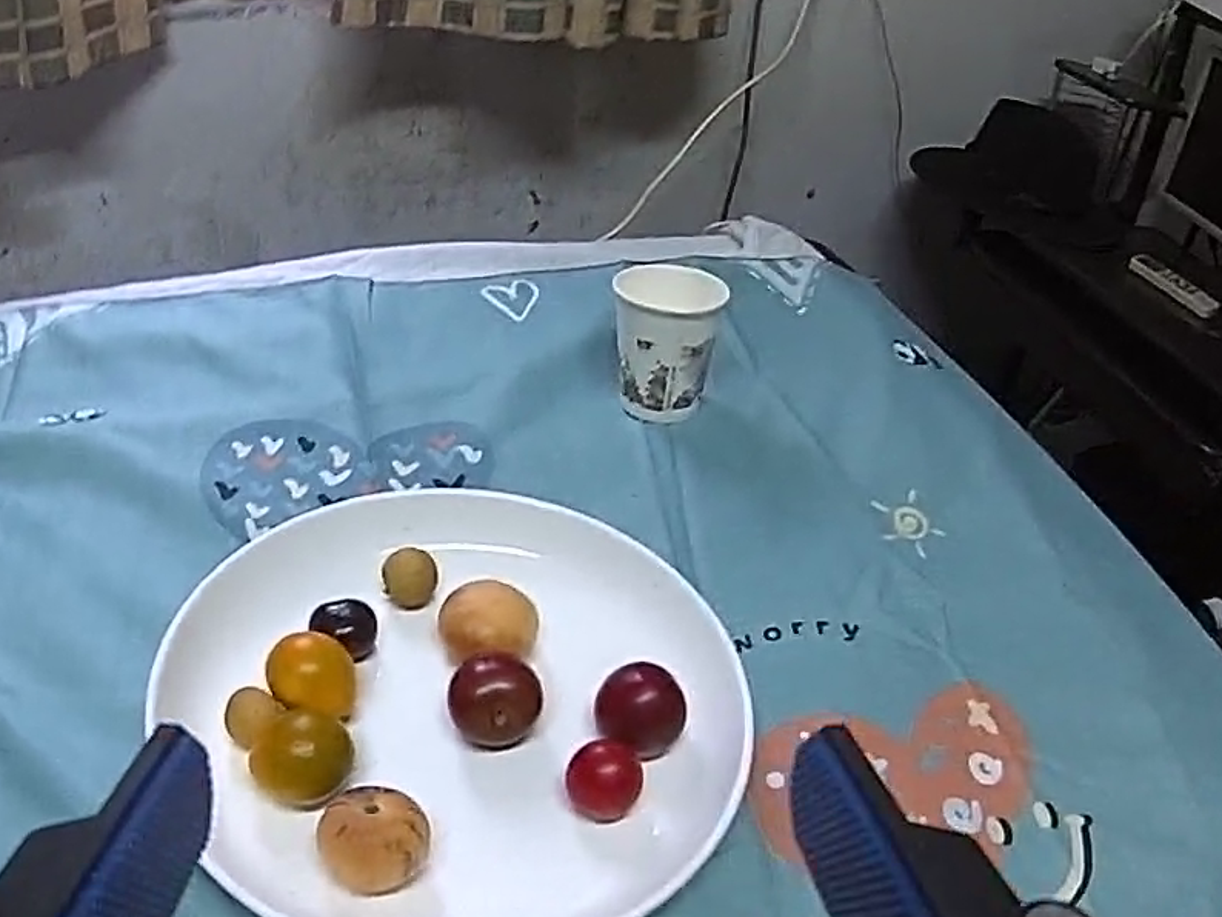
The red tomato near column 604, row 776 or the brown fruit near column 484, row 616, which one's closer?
red tomato
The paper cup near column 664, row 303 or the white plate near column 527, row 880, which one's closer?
white plate
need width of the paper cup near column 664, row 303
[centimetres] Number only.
6
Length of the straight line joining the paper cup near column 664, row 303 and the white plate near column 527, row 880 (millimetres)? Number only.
340
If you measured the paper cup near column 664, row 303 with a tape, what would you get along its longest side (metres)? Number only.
0.10
